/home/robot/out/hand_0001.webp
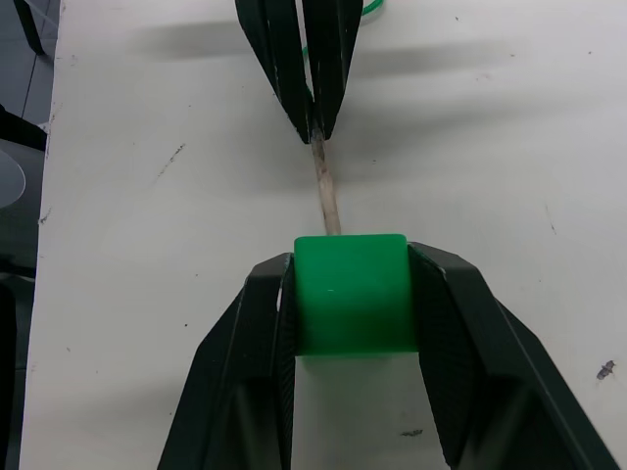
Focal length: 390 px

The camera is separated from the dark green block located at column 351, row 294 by 86 millimetres.
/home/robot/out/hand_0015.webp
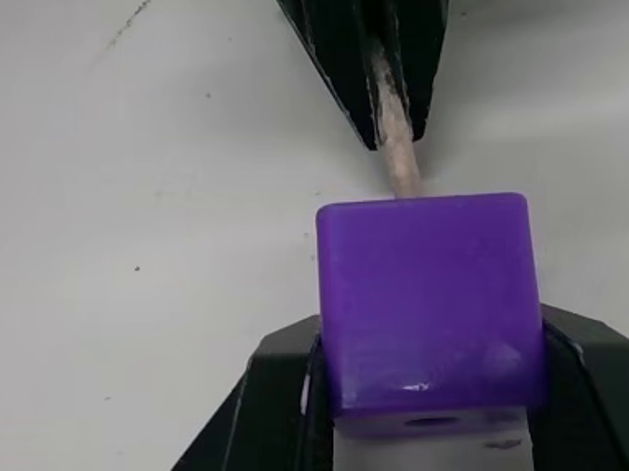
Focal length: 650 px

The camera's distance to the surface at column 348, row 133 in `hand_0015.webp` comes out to 125 millimetres.
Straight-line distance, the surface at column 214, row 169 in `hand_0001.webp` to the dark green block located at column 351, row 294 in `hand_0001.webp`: 73 millimetres.
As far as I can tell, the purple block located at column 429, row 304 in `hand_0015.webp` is 81 millimetres from the camera.
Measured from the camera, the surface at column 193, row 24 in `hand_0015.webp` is 144 millimetres away.
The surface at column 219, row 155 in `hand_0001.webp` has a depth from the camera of 136 millimetres.
